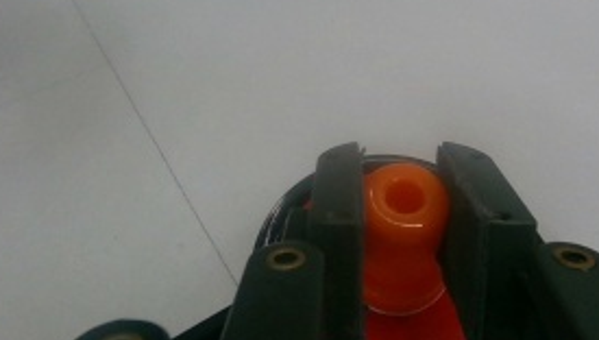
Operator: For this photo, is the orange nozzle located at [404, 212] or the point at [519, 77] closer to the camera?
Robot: The orange nozzle located at [404, 212].
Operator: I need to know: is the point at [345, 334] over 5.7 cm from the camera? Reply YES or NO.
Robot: YES.
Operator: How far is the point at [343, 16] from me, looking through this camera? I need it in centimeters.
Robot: About 20.2 cm.
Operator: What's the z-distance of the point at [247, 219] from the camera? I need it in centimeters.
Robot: About 14.5 cm.
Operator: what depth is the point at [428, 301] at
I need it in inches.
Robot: About 3.7 in.
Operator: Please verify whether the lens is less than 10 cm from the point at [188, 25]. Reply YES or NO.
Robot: NO.
